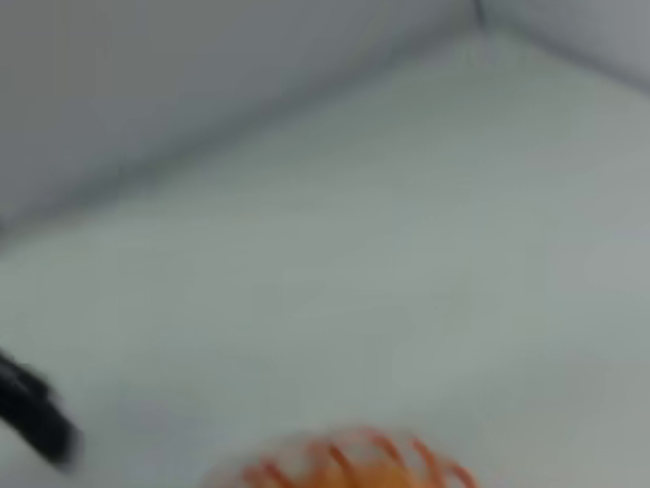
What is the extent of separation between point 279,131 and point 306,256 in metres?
0.188

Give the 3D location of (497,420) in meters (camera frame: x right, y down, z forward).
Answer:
(0.079, 0.081, 0.577)

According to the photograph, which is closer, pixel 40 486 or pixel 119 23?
pixel 40 486

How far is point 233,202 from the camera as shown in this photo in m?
0.843

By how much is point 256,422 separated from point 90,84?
359 millimetres

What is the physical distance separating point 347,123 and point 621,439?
1.337 ft

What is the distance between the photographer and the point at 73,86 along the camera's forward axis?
889 mm

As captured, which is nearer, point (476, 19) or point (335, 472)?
point (335, 472)

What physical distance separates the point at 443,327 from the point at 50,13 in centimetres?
38.0

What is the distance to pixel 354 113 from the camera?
2.988ft

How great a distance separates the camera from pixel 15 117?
2.900ft

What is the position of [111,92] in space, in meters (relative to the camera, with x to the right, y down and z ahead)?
(-0.152, -0.107, 0.901)

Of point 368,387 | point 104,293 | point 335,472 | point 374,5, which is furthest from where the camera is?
point 374,5

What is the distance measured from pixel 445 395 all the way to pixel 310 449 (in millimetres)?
91

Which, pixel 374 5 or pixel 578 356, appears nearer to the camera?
pixel 578 356

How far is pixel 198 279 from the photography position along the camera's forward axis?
30.29 inches

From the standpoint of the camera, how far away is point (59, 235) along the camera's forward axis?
0.880m

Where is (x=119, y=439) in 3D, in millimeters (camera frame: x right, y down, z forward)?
(-108, 102, 650)

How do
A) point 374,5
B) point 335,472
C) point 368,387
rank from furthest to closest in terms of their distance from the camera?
point 374,5
point 368,387
point 335,472

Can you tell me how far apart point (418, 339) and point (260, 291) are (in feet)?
0.407

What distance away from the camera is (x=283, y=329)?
0.693 m

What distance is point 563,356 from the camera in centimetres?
60.3

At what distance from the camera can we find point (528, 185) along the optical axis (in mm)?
749
